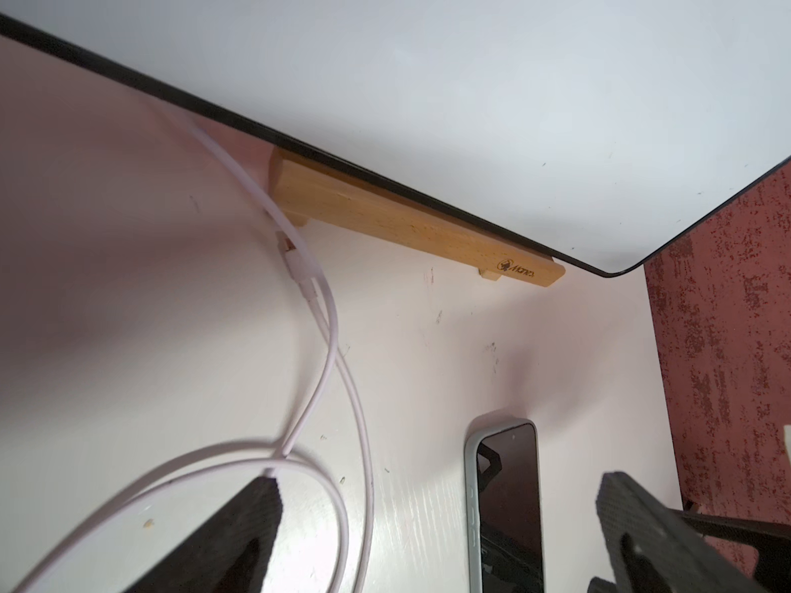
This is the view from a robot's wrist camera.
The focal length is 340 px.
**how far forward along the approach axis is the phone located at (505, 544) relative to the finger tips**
I'd say 8.4 cm.

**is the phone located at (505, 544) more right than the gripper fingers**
Yes

